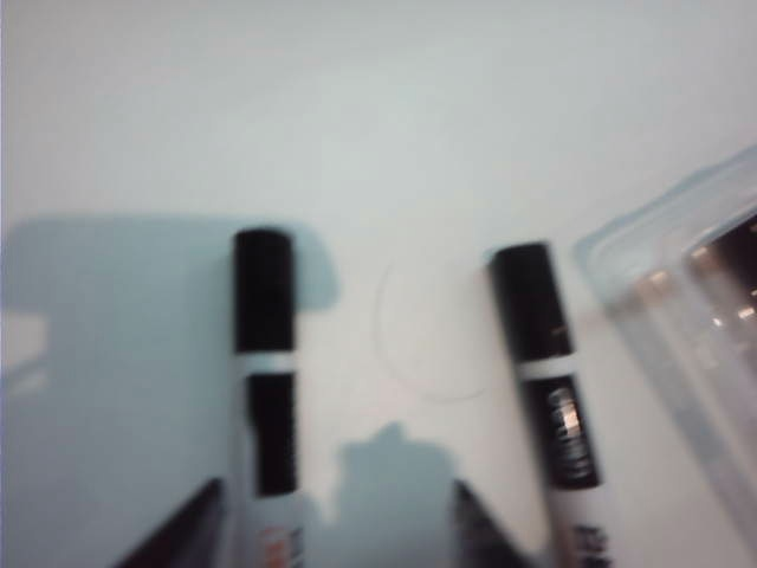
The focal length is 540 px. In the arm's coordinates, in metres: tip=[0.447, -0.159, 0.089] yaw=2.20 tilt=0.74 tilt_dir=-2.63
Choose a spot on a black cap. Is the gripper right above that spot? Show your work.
Black cap: pixel (522, 269)
Spot straight below the gripper: (332, 472)
Error right in the picture ≈ 0.047 m
Error up in the picture ≈ 0.052 m
Picture right, in the arm's axes = (cos(yaw), sin(yaw)) = (cos(2.20), sin(2.20)) = (-0.589, 0.808)
Picture up, in the arm's axes = (-sin(yaw), cos(yaw)) = (-0.808, -0.589)
Move = error right × picture right + error up × picture up = 0.047 × (-0.589, 0.808) + 0.052 × (-0.808, -0.589) = (-0.070, 0.007) m
Target = tip + move = (0.447, -0.159) + (-0.070, 0.007) = (0.377, -0.152) m
Length of the move = √((-0.070)² + 0.007²) = 0.070 m
Lined up (within 0.02 m)? 0.070 ≥ 0.02, so no
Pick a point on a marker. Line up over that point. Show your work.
Marker: pixel (532, 314)
Spot straight below the gripper: (332, 472)
Error right in the picture ≈ 0.049 m
Error up in the picture ≈ 0.041 m
Picture right, in the arm's axes = (cos(yaw), sin(yaw)) = (cos(2.20), sin(2.20)) = (-0.589, 0.808)
Picture up, in the arm's axes = (-sin(yaw), cos(yaw)) = (-0.808, -0.589)
Move = error right × picture right + error up × picture up = 0.049 × (-0.589, 0.808) + 0.041 × (-0.808, -0.589) = (-0.062, 0.015) m
Target = tip + move = (0.447, -0.159) + (-0.062, 0.015) = (0.385, -0.144) m
Length of the move = √((-0.062)² + 0.015²) = 0.064 m
Lined up before moving (within 0.02 m)? 0.064 ≥ 0.02, so no
